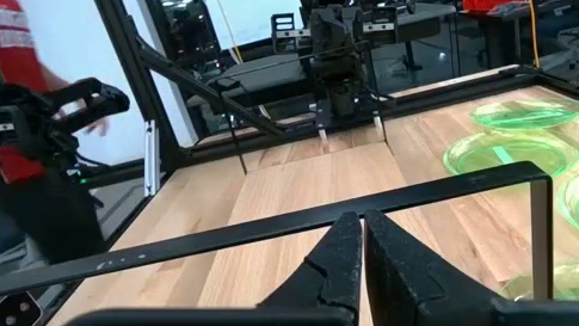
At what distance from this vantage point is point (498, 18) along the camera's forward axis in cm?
218.0

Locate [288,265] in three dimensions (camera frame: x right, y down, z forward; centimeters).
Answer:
(0.0, 8.8, 33.4)

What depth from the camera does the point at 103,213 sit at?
0.695 meters

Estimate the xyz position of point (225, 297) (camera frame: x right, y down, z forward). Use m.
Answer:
(-0.052, 0.111, 0.326)

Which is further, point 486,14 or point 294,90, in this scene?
point 486,14

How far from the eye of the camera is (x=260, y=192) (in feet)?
1.586

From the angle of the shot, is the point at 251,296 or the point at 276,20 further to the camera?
the point at 276,20

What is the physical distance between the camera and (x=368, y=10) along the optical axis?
0.577m

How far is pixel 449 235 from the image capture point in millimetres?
372

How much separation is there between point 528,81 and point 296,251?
24.00 inches

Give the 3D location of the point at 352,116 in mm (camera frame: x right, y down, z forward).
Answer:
(124, -90, 745)

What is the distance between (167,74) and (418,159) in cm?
48.2

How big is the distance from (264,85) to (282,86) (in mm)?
51

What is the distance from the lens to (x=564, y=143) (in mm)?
469

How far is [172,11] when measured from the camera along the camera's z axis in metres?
3.598

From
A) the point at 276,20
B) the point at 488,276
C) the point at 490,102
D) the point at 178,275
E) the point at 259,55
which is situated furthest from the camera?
the point at 259,55

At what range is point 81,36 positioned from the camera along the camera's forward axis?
2034 mm

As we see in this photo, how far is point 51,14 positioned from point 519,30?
272.9 cm

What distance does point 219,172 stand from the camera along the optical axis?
72.6cm

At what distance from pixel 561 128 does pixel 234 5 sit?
303.0cm

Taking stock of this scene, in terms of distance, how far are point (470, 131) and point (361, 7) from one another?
0.835 feet

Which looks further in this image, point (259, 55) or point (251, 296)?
point (259, 55)

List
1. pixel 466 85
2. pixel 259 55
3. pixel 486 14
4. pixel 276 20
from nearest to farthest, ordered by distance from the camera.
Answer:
pixel 276 20, pixel 466 85, pixel 486 14, pixel 259 55
